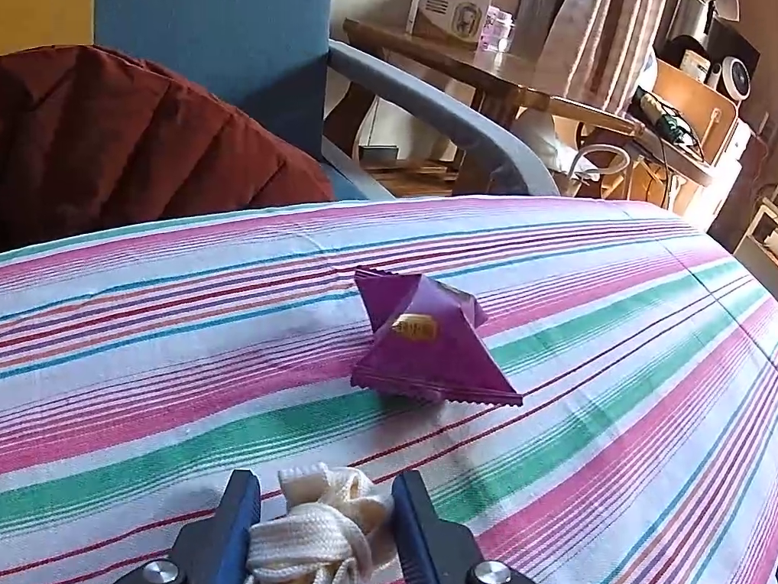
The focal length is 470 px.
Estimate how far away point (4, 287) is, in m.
0.17
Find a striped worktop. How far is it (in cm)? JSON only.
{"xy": [30, 421], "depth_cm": 12.9}
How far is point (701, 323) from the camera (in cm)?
25.8
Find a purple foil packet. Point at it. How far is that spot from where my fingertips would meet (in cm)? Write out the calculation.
Where the fingertips would meet: at (323, 480), depth ≈ 13.1 cm
Purple foil packet: at (432, 352), depth ≈ 14.4 cm
Forward = object depth - fingertip depth = 14.4 - 13.1 = 1.3 cm
Right of the fingertips ≈ 3.4 cm
Down from the fingertips ≈ -3.7 cm
Straight-line distance = √(forward² + right² + down²) = √(1.3² + 3.4² + (-3.7)²) = 5.2 cm
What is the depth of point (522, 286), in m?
0.23
